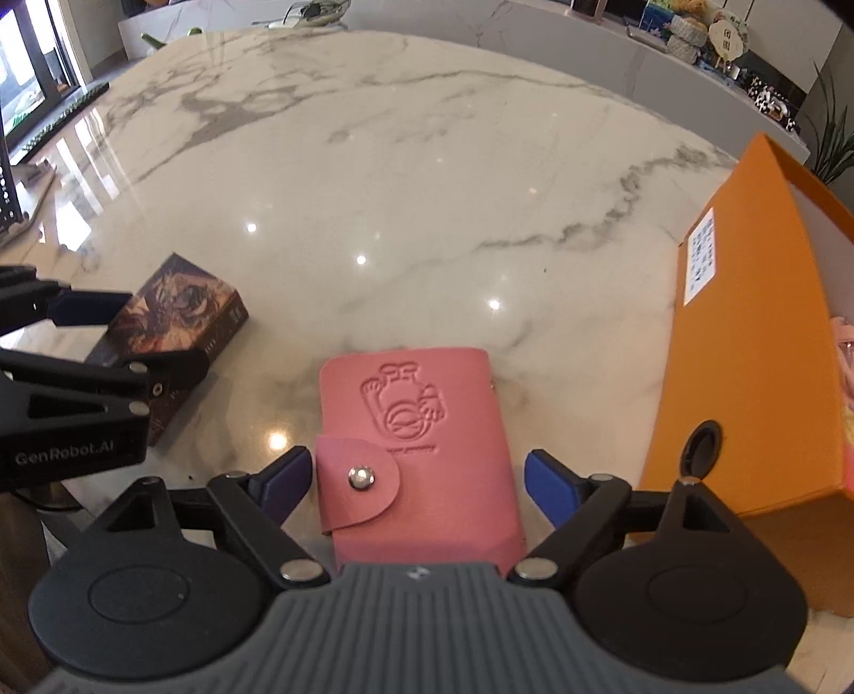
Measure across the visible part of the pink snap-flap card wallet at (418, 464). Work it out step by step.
True size ≈ 6.7 cm
Edges: (317, 473), (509, 457)
Size in pixels = √((509 − 317)² + (473 − 457)²) = 193 px
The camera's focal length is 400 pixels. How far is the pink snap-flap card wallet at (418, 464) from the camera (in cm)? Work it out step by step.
Distance = focal length × true size / size in pixels = 400 × 6.7 / 193 = 13.9 cm
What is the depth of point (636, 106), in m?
0.351
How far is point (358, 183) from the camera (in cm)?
24.4
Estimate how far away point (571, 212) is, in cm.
24.6
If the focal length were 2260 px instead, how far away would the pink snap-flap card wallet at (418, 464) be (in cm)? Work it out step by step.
Distance = focal length × true size / size in pixels = 2260 × 6.7 / 193 = 78.5 cm
